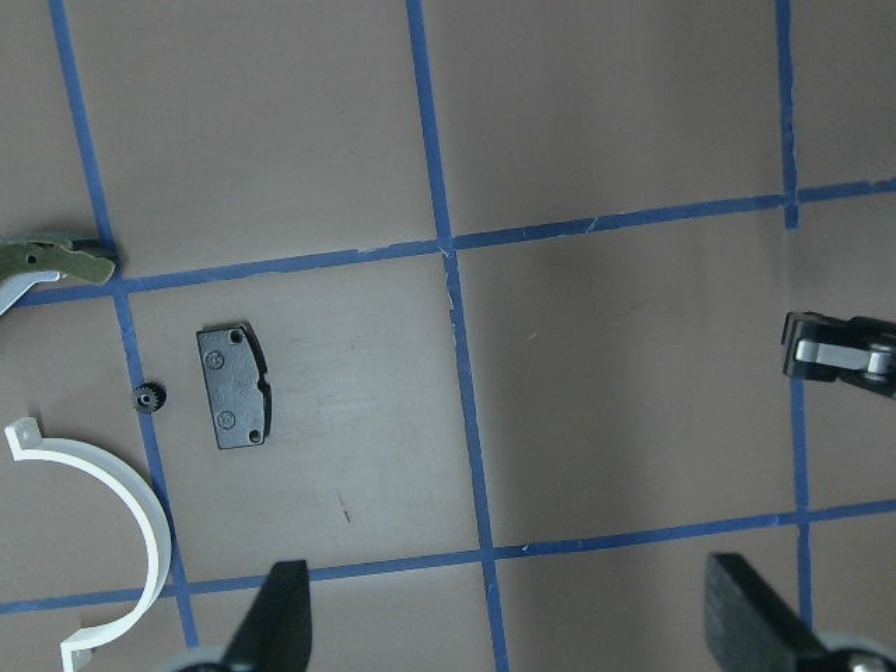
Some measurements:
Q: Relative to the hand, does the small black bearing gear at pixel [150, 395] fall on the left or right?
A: Left
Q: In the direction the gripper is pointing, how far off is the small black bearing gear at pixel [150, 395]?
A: 0.306 m
